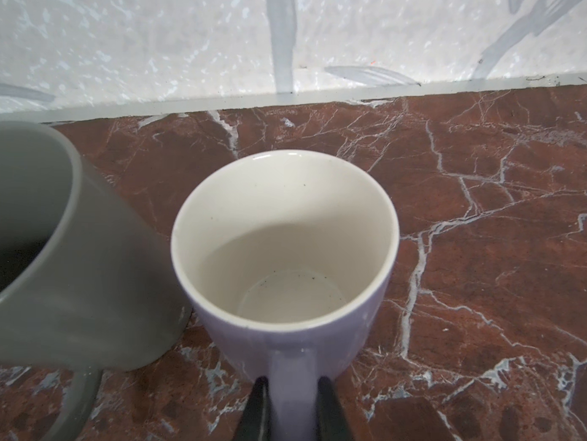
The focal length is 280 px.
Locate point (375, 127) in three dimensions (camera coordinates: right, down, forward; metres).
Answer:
(0.073, -0.077, 0.255)

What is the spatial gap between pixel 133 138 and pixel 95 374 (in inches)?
7.60

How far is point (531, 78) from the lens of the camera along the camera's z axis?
0.293 meters

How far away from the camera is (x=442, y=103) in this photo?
0.264 meters

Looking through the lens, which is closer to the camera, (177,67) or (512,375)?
(512,375)

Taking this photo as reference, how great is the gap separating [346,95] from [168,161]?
18.2cm

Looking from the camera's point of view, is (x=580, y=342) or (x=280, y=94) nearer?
(x=580, y=342)

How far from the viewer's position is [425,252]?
7.85 inches

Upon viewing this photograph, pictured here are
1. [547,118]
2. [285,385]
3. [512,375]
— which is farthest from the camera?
[547,118]

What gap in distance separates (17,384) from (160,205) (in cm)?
13.6

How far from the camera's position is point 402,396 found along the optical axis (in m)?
0.160

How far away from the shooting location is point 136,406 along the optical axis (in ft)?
0.541

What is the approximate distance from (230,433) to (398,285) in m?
0.132

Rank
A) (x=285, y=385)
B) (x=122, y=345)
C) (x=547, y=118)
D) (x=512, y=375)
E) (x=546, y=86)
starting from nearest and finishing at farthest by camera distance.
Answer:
(x=285, y=385) → (x=122, y=345) → (x=512, y=375) → (x=547, y=118) → (x=546, y=86)

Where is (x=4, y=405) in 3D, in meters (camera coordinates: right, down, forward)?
(-0.175, 0.104, 0.169)

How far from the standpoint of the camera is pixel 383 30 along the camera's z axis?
265 millimetres

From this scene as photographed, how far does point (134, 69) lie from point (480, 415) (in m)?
0.379

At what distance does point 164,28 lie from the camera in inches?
10.13

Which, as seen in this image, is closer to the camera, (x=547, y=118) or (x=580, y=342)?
(x=580, y=342)

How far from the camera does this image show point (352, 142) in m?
0.249

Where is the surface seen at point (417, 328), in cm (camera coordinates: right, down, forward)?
(7.8, 6.4, 17.6)

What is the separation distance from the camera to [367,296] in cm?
8.6

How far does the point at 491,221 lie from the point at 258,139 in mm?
195
